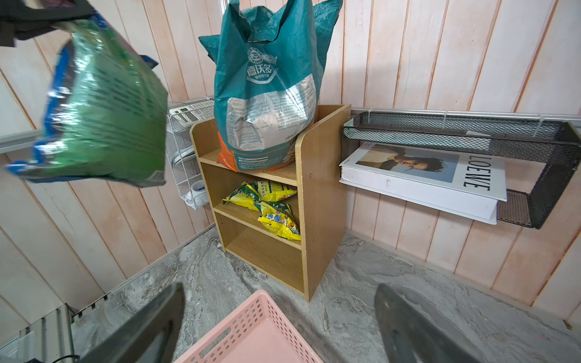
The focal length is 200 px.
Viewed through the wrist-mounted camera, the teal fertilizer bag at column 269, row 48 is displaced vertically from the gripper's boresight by 11.4 centimetres up.
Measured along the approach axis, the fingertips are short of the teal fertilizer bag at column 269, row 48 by 28.2 centimetres.
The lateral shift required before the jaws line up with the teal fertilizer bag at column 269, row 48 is 1.7 centimetres to the left.
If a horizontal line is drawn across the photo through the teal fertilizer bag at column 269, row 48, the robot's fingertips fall below it.
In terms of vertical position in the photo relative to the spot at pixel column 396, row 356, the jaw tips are further up.
